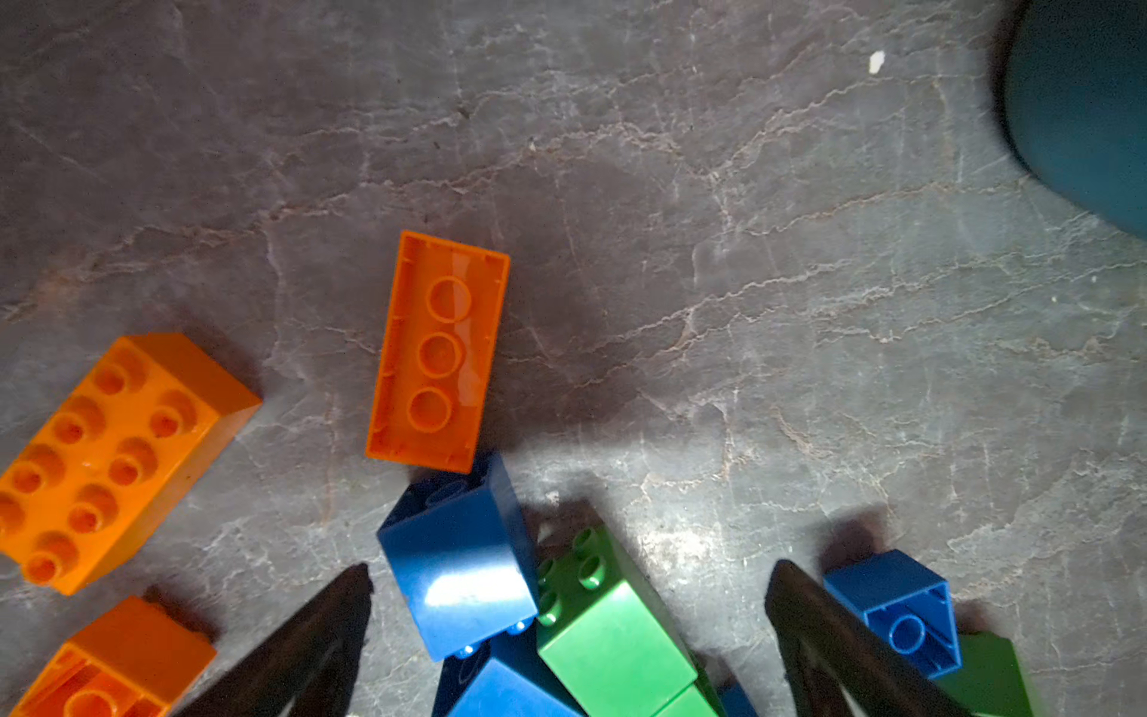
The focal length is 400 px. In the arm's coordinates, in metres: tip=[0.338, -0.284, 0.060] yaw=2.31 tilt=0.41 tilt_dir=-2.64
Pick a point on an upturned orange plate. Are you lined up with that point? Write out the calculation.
Upturned orange plate: pixel (438, 351)
Where the gripper would land: (551, 499)
Error right in the picture: about -0.034 m
Error up in the picture: about 0.050 m
Picture right, in the arm's axes = (cos(yaw), sin(yaw)) = (cos(2.31), sin(2.31)) = (-0.674, 0.739)
Picture up, in the arm's axes = (-sin(yaw), cos(yaw)) = (-0.739, -0.674)
Move = error right * picture right + error up * picture up = -0.034 * (-0.674, 0.739) + 0.050 * (-0.739, -0.674) = (-0.014, -0.059) m
Target = tip + move = (0.338, -0.284) + (-0.014, -0.059) = (0.324, -0.343) m
Distance to move = sqrt((-0.014)^2 + (-0.059)^2) = 0.061 m
Lined up (within 0.02 m)? 0.061 >= 0.02, so no
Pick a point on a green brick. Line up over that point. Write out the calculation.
Green brick: pixel (612, 627)
Where the gripper would land: (551, 499)
Error right in the picture: about 0.016 m
Error up in the picture: about -0.023 m
Picture right, in the arm's axes = (cos(yaw), sin(yaw)) = (cos(2.31), sin(2.31)) = (-0.674, 0.739)
Picture up, in the arm's axes = (-sin(yaw), cos(yaw)) = (-0.739, -0.674)
Move = error right * picture right + error up * picture up = 0.016 * (-0.674, 0.739) + (-0.023) * (-0.739, -0.674) = (0.006, 0.027) m
Target = tip + move = (0.338, -0.284) + (0.006, 0.027) = (0.344, -0.257) m
Distance to move = sqrt(0.006^2 + 0.027^2) = 0.028 m
Already lined up (within 0.02 m)? 0.028 >= 0.02, so no
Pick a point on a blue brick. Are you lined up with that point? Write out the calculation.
Blue brick: pixel (460, 558)
Where the gripper would land: (551, 499)
Error right in the picture: about -0.026 m
Error up in the picture: about -0.002 m
Picture right, in the arm's axes = (cos(yaw), sin(yaw)) = (cos(2.31), sin(2.31)) = (-0.674, 0.739)
Picture up, in the arm's axes = (-sin(yaw), cos(yaw)) = (-0.739, -0.674)
Move = error right * picture right + error up * picture up = -0.026 * (-0.674, 0.739) + (-0.002) * (-0.739, -0.674) = (0.019, -0.018) m
Target = tip + move = (0.338, -0.284) + (0.019, -0.018) = (0.357, -0.302) m
Distance to move = sqrt(0.019^2 + (-0.018)^2) = 0.026 m
Lined up (within 0.02 m)? 0.026 >= 0.02, so no
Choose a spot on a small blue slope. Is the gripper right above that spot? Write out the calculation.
Small blue slope: pixel (894, 605)
Where the gripper would land: (551, 499)
Error right in the picture: about 0.120 m
Error up in the picture: about -0.035 m
Picture right, in the arm's axes = (cos(yaw), sin(yaw)) = (cos(2.31), sin(2.31)) = (-0.674, 0.739)
Picture up, in the arm's axes = (-sin(yaw), cos(yaw)) = (-0.739, -0.674)
Move = error right * picture right + error up * picture up = 0.120 * (-0.674, 0.739) + (-0.035) * (-0.739, -0.674) = (-0.055, 0.112) m
Target = tip + move = (0.338, -0.284) + (-0.055, 0.112) = (0.283, -0.172) m
Distance to move = sqrt((-0.055)^2 + 0.112^2) = 0.125 m
Lined up (within 0.02 m)? 0.125 >= 0.02, so no
